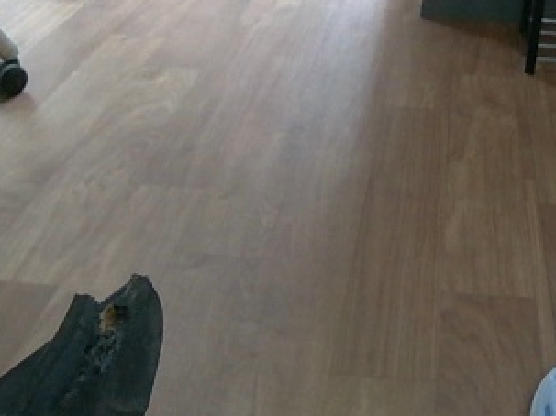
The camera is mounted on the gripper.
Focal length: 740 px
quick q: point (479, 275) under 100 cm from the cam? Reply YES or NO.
YES
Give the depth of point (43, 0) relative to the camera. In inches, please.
approximately 63.1 in
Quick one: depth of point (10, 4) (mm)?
approximately 1600 mm
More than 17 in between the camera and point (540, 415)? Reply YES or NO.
YES
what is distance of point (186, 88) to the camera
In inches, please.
approximately 48.5 in
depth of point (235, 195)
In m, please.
approximately 0.976 m
